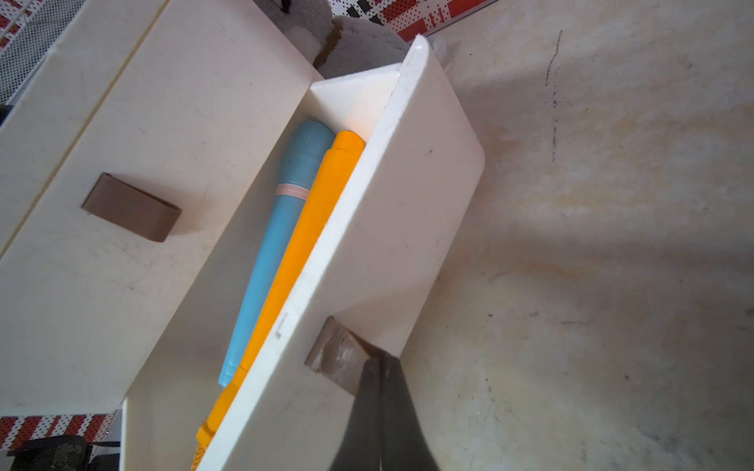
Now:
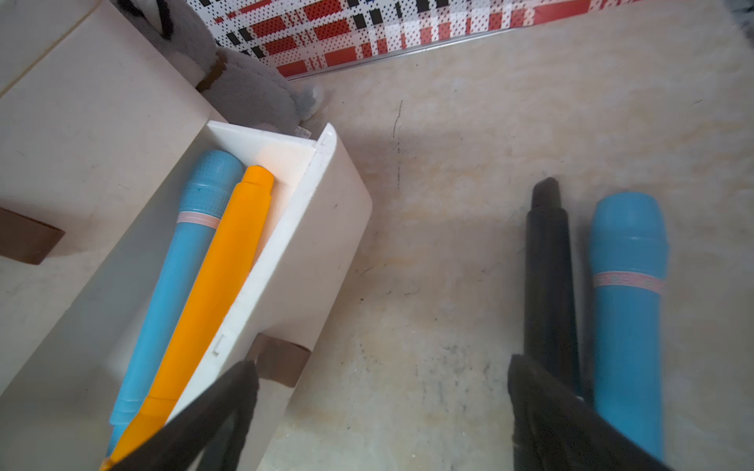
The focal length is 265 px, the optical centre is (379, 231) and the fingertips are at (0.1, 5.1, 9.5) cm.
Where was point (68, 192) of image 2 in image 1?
[182, 170]
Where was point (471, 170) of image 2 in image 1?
[714, 118]
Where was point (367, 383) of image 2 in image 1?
[496, 438]
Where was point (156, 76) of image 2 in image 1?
[257, 36]
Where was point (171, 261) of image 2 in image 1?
[268, 238]
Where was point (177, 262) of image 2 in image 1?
[272, 239]
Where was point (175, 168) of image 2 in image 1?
[278, 143]
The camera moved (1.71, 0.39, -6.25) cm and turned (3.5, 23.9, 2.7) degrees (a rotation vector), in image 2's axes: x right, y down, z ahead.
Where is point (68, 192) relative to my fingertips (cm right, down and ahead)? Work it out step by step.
Same point in image 1: (182, 170)
Lens distortion: small
With the camera's turn undone = (182, 170) rotated by (-3.5, -23.9, -2.7) degrees = (-88, 173)
Shift in x = -88 − 68 = -156 px
Pixels from centre = -88 − 379 = -467 px
Depth = (focal length × move right − pixels from centre × move ahead) ÷ shift = (265 × 1.71 − (-467) × (-6.25)) ÷ (-156) = (453.15 − 2918.75) ÷ (-156) = -2465.6 ÷ (-156) = 15.8 cm
Right of the camera ≈ -18.7 cm
Down from the camera ≈ -2.2 cm
From the fingertips = (right, down, depth) − fingertips = (-18.7, -2.2, 15.8) − (0.1, 5.1, 9.5) = (-18.8, -7.3, 6.3) cm
Would closing now pinch that exact spot? no
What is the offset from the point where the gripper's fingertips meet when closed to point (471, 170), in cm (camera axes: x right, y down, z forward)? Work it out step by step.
Same point in image 1: (714, 118)
Lens distortion: small
With the camera's turn undone = (714, 118) rotated by (-3.5, -23.9, -2.7) degrees = (512, 158)
Shift in x = 512 − 471 = 41 px
Pixels from centre = 512 − 379 = 133 px
Depth = (focal length × move right − pixels from centre × move ahead) ÷ shift = (265 × 1.71 − 133 × (-6.25)) ÷ 41 = (453.15 − (-831.25)) ÷ 41 = 1284.4 ÷ 41 = 31.3 cm
Right of the camera ≈ 10.9 cm
Down from the camera ≈ -6.8 cm
From the fingertips = (right, down, depth) − fingertips = (10.9, -6.8, 31.3) − (0.1, 5.1, 9.5) = (10.8, -11.9, 21.8) cm
Would closing now pinch that exact spot? no
